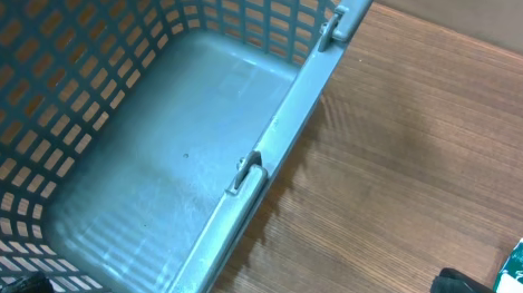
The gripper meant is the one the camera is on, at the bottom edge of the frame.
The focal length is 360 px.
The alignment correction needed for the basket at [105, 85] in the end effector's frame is 0.170 meters to the left and 0.037 meters down.
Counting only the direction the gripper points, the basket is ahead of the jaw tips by 0.370 meters.
